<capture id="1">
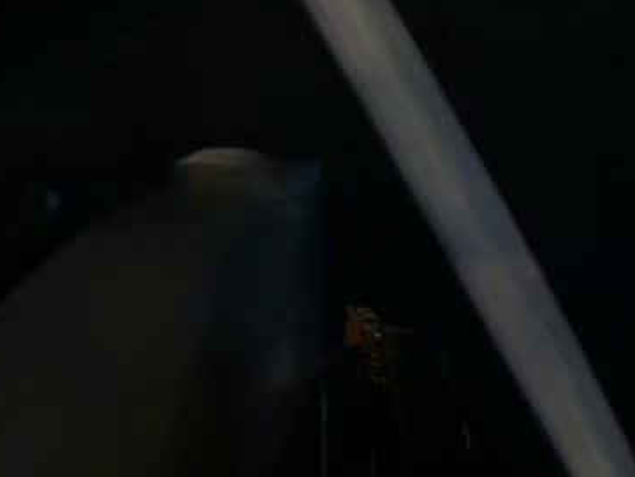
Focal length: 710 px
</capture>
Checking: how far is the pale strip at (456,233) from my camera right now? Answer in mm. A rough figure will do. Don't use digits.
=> six hundred twenty-eight millimetres
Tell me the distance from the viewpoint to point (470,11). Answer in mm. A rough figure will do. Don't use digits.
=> five hundred ninety-three millimetres
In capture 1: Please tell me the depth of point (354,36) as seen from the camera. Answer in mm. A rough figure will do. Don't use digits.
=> six hundred five millimetres
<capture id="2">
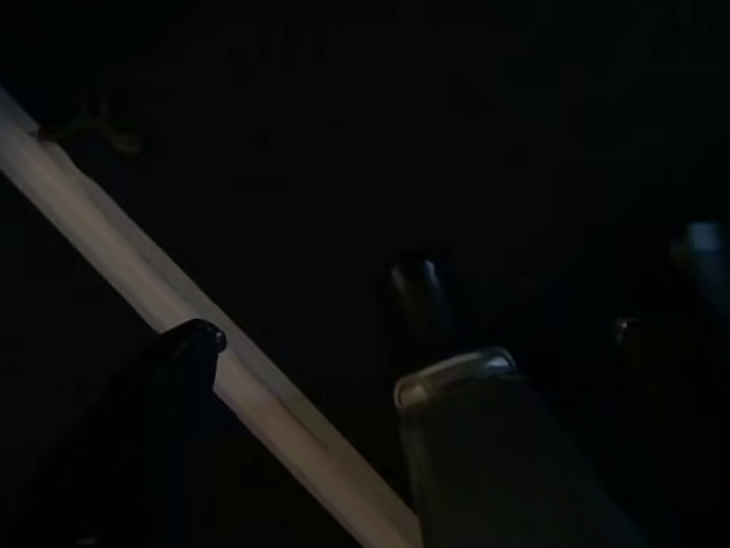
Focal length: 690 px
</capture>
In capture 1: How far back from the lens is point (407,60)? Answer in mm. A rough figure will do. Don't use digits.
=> six hundred five millimetres
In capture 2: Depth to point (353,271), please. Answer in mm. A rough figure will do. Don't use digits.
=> six hundred eighty-eight millimetres
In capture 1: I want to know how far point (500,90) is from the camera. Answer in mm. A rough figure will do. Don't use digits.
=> six hundred two millimetres
